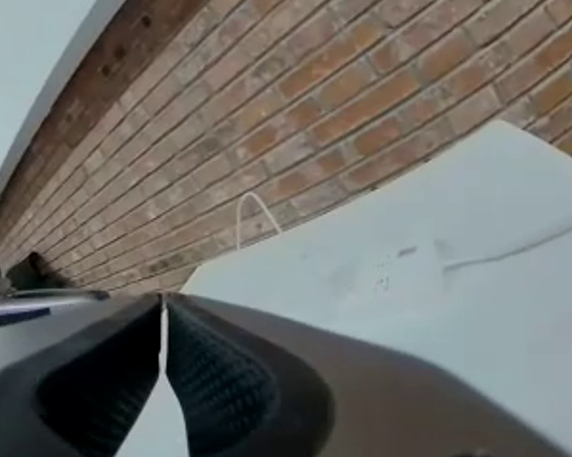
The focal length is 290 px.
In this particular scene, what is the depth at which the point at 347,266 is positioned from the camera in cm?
49.3

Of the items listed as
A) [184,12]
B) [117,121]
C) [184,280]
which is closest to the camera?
[184,12]

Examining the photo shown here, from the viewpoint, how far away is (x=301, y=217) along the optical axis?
2.365 ft

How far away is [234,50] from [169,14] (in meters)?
0.190

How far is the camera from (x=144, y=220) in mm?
838

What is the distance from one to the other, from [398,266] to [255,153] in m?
0.398

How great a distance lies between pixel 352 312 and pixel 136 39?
733mm

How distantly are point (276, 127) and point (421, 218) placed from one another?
337mm

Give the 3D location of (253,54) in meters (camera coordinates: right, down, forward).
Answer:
(-0.045, -0.360, 0.544)

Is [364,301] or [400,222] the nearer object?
[364,301]

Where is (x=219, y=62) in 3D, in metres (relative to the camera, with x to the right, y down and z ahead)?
(-0.126, -0.364, 0.560)

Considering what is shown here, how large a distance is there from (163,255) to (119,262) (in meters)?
0.238

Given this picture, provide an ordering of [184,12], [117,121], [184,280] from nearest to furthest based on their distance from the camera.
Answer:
1. [184,12]
2. [117,121]
3. [184,280]

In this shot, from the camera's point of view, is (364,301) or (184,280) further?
(184,280)

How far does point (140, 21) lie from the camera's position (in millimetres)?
520

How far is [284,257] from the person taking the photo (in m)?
0.643

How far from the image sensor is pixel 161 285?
38.34 inches

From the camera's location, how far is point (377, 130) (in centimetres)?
59.3

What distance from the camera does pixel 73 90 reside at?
2.097 ft

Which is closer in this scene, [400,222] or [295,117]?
[400,222]

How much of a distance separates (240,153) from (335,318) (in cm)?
42.5

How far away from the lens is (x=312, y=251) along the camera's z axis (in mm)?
599

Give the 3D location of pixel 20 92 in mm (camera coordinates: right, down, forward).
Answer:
(-737, -369, 514)
